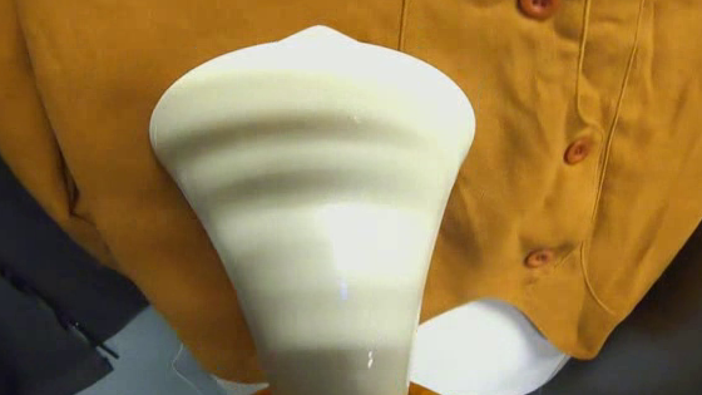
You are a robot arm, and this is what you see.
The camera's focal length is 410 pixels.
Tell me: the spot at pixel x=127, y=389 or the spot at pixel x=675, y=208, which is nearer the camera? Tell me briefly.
The spot at pixel x=675, y=208 sits closer.
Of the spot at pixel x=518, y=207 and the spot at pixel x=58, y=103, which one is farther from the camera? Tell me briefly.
The spot at pixel x=518, y=207 is the more distant one.
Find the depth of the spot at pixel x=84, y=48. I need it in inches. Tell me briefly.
4.3 inches or so.
